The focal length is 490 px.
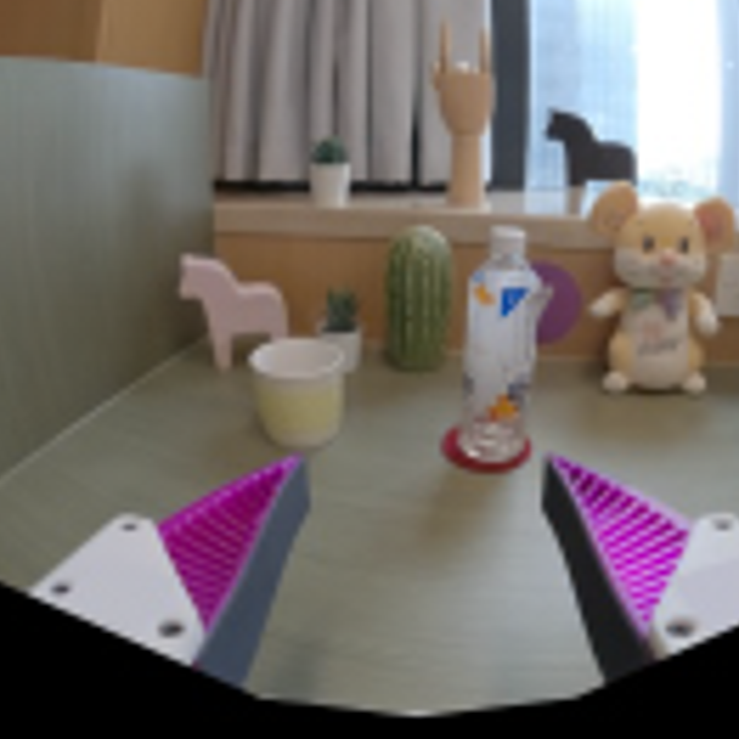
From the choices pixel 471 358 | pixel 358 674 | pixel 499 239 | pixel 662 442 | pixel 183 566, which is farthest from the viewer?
pixel 662 442

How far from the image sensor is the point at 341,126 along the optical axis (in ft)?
2.87

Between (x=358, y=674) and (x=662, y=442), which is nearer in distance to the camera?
(x=358, y=674)

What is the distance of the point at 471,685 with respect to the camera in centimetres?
24.8

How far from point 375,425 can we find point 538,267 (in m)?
0.31

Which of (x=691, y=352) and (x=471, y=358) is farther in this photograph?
(x=691, y=352)

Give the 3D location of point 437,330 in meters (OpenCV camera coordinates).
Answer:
(0.086, -0.049, 0.625)

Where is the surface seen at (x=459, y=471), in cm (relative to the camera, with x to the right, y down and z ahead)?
(8.2, 9.8, 45.6)

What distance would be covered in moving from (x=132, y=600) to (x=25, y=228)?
0.46 m

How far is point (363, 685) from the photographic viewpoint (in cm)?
25.5

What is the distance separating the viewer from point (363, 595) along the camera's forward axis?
32.7cm

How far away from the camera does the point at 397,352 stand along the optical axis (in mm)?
651

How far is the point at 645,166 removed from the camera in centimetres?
104.6

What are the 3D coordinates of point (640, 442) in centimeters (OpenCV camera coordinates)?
(28.0, 9.0, 46.4)

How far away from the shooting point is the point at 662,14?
852 millimetres

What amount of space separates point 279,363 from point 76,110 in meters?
0.36

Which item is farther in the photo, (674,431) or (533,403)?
(533,403)

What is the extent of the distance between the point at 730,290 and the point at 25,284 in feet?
2.84

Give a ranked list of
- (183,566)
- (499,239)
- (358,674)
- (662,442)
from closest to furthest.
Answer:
(183,566) → (358,674) → (499,239) → (662,442)

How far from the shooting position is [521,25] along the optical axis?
873mm

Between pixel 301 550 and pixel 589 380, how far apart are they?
0.43 metres

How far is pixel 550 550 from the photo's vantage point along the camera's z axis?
1.152ft

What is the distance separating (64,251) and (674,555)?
56.3 centimetres
